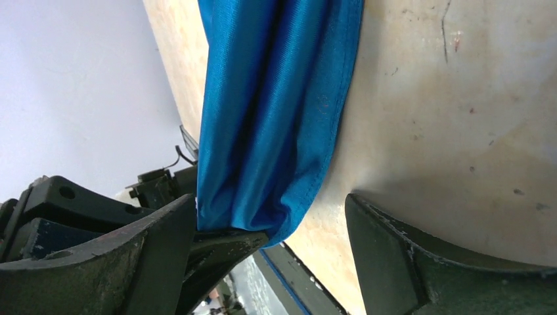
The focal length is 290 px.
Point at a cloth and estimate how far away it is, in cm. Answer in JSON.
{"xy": [283, 42], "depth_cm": 11.5}
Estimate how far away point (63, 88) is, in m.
0.67
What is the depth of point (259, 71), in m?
0.13
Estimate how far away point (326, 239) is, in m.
0.20
